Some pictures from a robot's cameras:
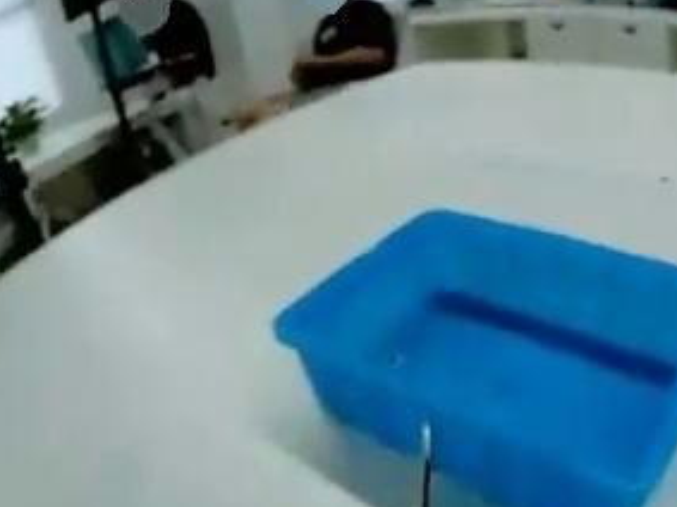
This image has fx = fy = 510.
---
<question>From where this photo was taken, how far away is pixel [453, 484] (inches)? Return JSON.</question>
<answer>{"value_in": 7.3}</answer>
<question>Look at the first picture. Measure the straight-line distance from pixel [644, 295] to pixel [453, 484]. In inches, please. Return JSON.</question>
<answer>{"value_in": 4.8}</answer>
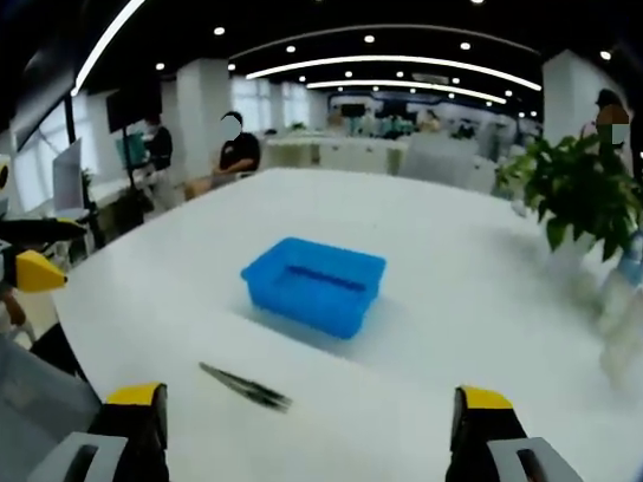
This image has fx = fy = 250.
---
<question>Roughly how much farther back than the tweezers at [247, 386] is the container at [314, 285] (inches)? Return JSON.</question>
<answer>{"value_in": 6.1}</answer>
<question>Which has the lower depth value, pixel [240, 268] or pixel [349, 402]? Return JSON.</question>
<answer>{"value": "pixel [349, 402]"}</answer>
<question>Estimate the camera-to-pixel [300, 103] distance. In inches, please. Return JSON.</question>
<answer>{"value_in": 213.7}</answer>
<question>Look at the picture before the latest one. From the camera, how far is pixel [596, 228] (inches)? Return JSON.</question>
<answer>{"value_in": 13.1}</answer>
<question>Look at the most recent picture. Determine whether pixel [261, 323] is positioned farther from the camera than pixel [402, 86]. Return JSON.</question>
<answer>{"value": false}</answer>
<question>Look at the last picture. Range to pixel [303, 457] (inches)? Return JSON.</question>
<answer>{"value_in": 6.1}</answer>
